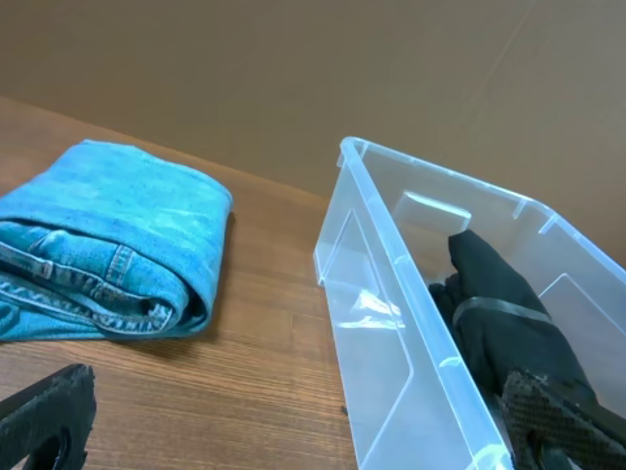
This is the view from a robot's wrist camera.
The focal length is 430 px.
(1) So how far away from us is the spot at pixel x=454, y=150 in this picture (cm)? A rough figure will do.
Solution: 61 centimetres
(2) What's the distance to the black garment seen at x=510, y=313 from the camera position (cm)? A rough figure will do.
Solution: 33 centimetres
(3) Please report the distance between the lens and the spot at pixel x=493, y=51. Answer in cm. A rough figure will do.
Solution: 54 centimetres
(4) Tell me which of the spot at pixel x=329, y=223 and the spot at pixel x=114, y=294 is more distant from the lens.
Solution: the spot at pixel x=329, y=223
